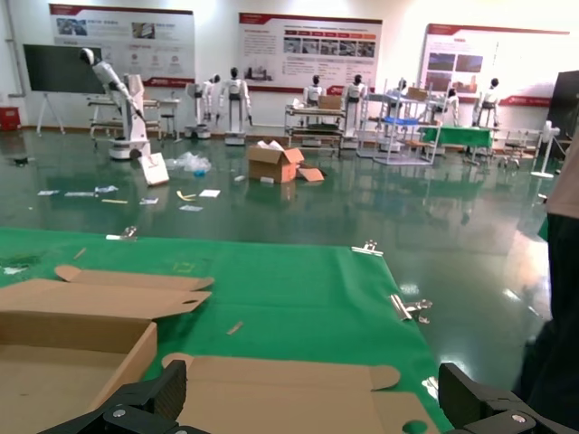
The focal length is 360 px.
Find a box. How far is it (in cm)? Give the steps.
Position in the image: (268, 163)
Opposite edges: (249, 163), (296, 166)
Apparent size = √((296 - 249)² + (166 - 163)²) = 47 px
Real size ≈ 60.6 cm
Distance from the camera = focal length · real size / apparent size = 360 · 60.6 / 47 = 464.2 cm
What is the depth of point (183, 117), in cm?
705.1
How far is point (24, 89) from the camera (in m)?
6.538
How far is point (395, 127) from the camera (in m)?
6.315
